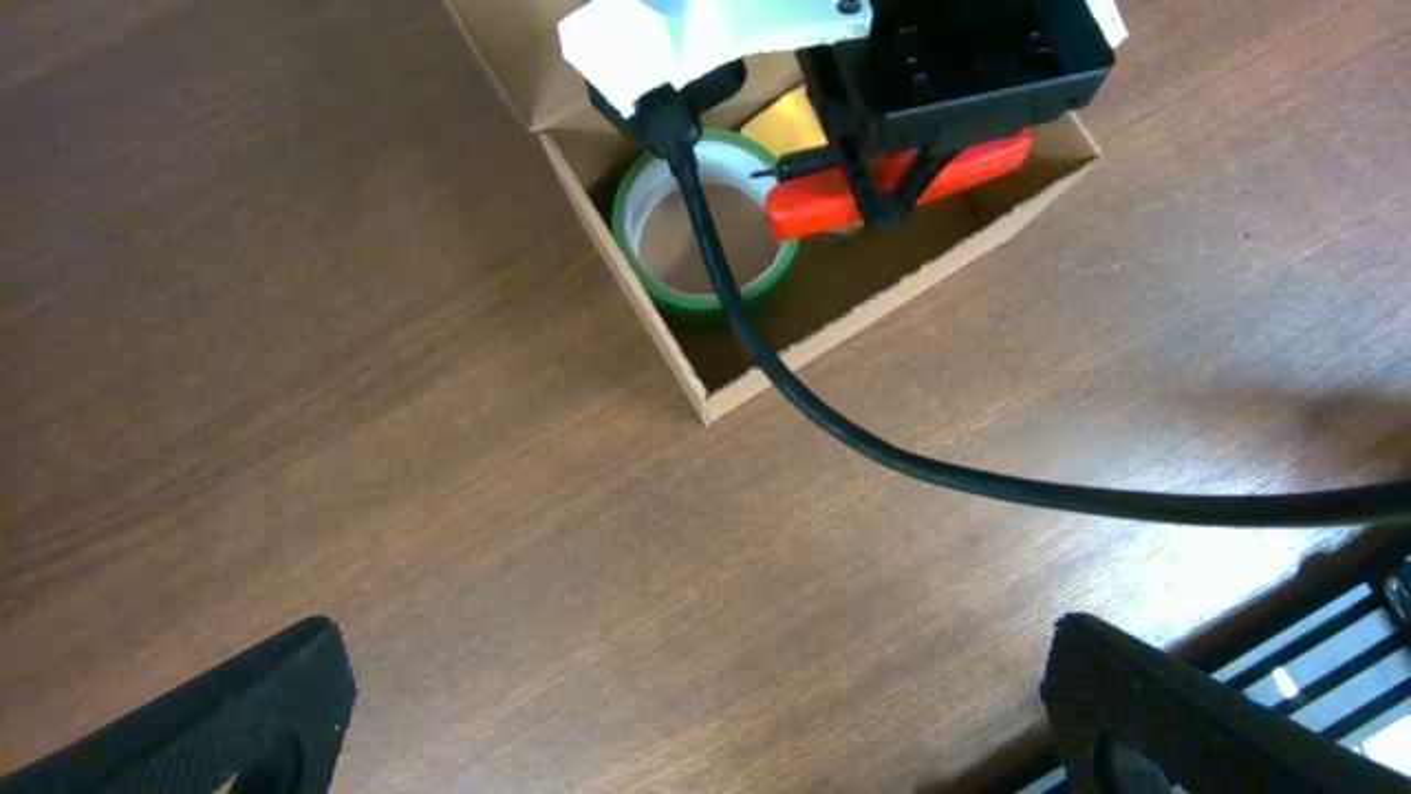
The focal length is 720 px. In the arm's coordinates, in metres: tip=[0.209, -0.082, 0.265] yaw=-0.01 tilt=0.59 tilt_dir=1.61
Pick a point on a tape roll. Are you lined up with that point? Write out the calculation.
Tape roll: at (733, 155)
Spot straight below the gripper: (721, 536)
Offset right in the image ≈ 0.004 m
Offset up in the image ≈ 0.190 m
Image right, in the arm's axes = (cos(yaw), sin(yaw)) = (cos(-0.01), sin(-0.01)) = (1.000, -0.010)
Image up, in the arm's axes = (-sin(yaw), cos(yaw)) = (0.010, 1.000)
Move = offset right * image right + offset up * image up = 0.004 * (1.000, -0.010) + 0.190 * (0.010, 1.000) = (0.006, 0.190) m
Goal = tip + move = (0.209, -0.082) + (0.006, 0.190) = (0.215, 0.108) m
Length of the move = sqrt(0.006^2 + 0.190^2) = 0.190 m
Lined up (within 0.02 m)? 0.190 >= 0.02, so no
